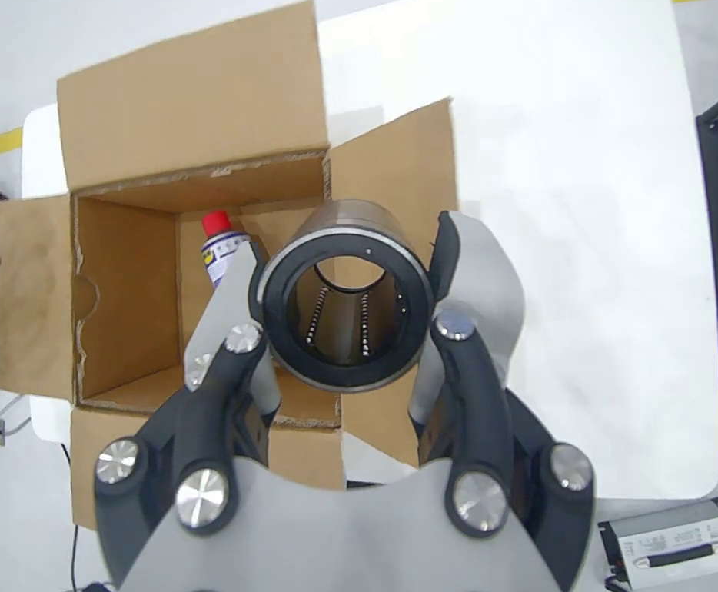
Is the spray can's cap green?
No, the cap is red.
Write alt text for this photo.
A robot gripper holds a steel linear bearing above an open cardboard box on a white table.
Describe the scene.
A two-fingered gripper holds a hollow metal cylinder with a black ring at its end and rows of small balls inside. Below it, an open cardboard box containing a can with a red cap sits on a white table. Some equipment and cables are visible around the table's edges.
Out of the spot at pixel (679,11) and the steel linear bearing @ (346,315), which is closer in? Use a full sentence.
Between the steel linear bearing @ (346,315) and the spot at pixel (679,11), the nearer to the camera turns out to be the steel linear bearing @ (346,315).
